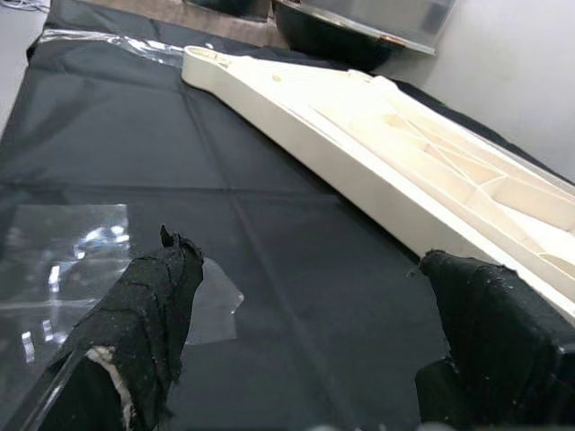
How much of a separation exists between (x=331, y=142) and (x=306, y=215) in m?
0.073

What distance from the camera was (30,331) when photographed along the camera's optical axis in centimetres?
15.2

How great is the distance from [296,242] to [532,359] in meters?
0.199

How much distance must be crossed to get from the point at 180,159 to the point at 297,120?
114 mm

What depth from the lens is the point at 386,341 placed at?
8.17 inches

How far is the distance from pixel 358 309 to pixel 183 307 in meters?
0.156

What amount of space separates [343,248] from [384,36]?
2.236 ft

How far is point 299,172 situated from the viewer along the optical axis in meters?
0.343

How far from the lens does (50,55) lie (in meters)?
0.390

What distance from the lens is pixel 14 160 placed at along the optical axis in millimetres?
237

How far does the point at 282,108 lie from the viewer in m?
0.353

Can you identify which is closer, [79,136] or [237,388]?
[237,388]

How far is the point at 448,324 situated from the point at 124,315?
72mm

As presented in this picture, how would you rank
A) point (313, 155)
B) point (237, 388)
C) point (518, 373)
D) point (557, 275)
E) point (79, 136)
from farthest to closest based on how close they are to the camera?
point (313, 155) → point (79, 136) → point (557, 275) → point (237, 388) → point (518, 373)

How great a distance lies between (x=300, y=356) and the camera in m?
0.182

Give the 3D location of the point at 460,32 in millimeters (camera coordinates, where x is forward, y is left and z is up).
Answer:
(844, -396, 426)

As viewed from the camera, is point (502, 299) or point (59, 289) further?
point (59, 289)

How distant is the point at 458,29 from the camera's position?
2.780 feet

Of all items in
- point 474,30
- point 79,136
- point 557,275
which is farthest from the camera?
point 474,30

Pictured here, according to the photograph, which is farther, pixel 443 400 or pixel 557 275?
pixel 557 275

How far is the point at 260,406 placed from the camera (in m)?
0.156

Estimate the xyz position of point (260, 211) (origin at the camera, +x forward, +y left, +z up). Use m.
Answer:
(0.274, 0.023, 0.003)

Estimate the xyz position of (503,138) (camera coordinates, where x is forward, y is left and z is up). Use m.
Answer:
(0.760, -0.447, 0.161)
